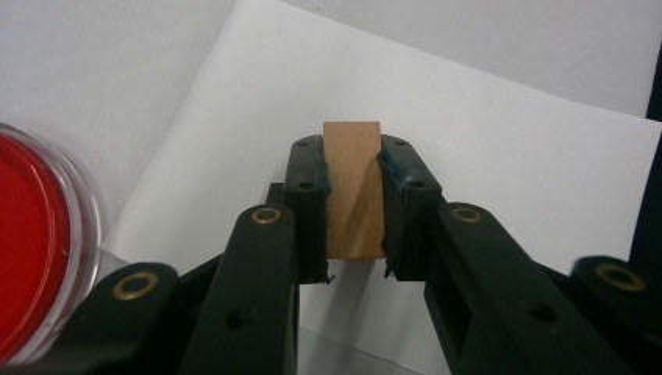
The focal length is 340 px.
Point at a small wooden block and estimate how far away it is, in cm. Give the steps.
Position in the image: (352, 138)
Endpoints: (352, 121), (356, 259)
Size in pixels = √((356 − 352)² + (259 − 121)²) = 138 px
Physical size ≈ 4.0 cm
Distance = focal length × physical size / size in pixels = 340 × 4.0 / 138 = 9.9 cm
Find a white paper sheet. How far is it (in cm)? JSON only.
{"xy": [544, 158], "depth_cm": 11.0}
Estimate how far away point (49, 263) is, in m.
0.089
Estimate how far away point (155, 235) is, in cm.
10.4
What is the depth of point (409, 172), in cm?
8.6
